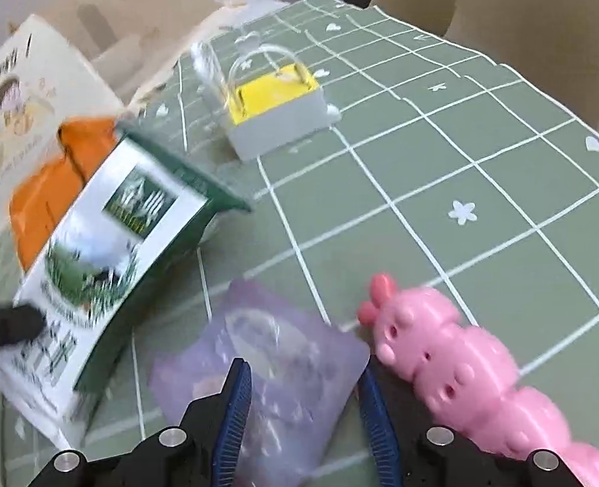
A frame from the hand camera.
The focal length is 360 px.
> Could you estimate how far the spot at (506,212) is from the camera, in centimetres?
Approx. 14.2 cm
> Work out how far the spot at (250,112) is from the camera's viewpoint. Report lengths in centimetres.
Approx. 21.0 cm
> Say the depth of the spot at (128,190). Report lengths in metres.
Approx. 0.150 m
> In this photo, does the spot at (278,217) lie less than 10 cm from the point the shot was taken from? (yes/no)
No
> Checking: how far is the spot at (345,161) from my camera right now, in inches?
Approx. 7.7 in
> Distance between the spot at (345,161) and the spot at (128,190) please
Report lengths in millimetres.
Approx. 114 mm
